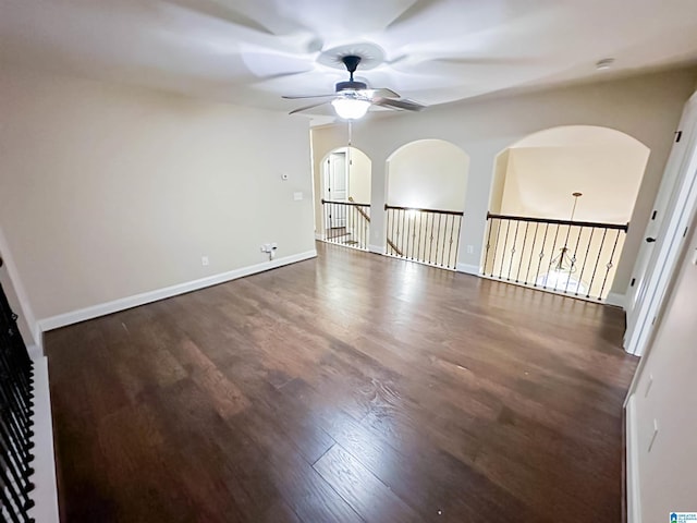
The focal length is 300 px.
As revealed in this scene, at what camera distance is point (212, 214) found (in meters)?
4.04

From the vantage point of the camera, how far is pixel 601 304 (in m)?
3.60

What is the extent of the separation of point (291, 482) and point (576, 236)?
26.3ft

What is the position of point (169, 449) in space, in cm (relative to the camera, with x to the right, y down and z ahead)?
(-107, 113, 178)

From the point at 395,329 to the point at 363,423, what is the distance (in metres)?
1.24

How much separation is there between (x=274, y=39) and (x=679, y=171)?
3347 mm

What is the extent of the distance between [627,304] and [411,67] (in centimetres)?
349

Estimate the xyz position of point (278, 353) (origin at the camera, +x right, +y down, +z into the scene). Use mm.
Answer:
(-636, 833, 2691)

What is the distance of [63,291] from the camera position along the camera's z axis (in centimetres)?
310

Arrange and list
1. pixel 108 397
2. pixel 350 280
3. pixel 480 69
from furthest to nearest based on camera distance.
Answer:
pixel 350 280, pixel 480 69, pixel 108 397

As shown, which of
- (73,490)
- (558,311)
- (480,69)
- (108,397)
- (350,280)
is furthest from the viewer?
(350,280)

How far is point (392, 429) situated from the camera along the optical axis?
1909 millimetres

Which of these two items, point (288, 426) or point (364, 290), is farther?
point (364, 290)

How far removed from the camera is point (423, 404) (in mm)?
2109

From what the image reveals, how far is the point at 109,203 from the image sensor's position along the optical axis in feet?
10.5

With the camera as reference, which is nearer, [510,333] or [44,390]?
[44,390]

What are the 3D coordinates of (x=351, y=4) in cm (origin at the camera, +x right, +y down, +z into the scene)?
(1, -137, 159)

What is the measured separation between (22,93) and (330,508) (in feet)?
13.1

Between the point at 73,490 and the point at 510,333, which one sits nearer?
the point at 73,490

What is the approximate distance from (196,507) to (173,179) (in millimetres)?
3352

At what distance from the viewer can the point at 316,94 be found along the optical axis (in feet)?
11.3

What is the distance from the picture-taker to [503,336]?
2.96 meters

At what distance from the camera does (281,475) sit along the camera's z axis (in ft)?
5.34
